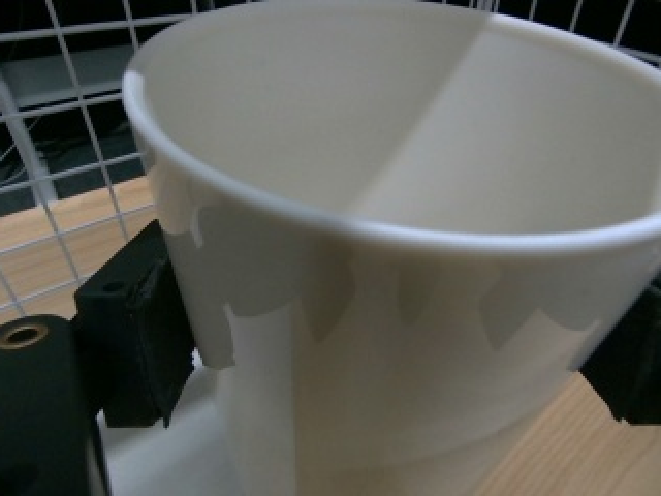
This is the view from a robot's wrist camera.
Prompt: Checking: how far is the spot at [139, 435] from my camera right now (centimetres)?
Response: 16.6

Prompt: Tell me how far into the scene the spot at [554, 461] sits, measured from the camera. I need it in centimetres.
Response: 17.4

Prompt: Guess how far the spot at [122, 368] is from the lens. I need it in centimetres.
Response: 7.3

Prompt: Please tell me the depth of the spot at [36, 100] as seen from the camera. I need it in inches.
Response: 64.0

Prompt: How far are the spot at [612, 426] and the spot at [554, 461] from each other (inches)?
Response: 1.3

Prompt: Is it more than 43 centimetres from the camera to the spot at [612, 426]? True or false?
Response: False

